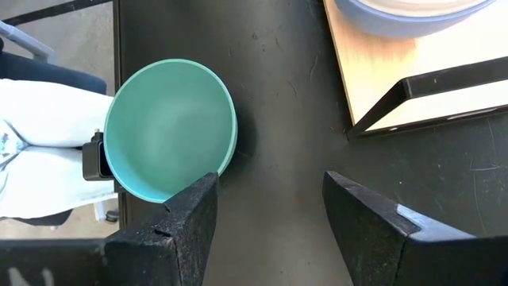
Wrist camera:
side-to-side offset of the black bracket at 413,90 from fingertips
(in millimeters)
right by 64 mm
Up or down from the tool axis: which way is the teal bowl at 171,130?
down
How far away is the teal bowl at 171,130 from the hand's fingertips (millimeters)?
241 mm
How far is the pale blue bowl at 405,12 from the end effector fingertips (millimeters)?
174 mm
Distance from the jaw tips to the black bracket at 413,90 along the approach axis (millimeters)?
25 mm
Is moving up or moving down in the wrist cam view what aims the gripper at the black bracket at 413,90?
up
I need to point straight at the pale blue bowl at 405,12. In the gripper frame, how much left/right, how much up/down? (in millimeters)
right by 102 mm and up by 80 mm
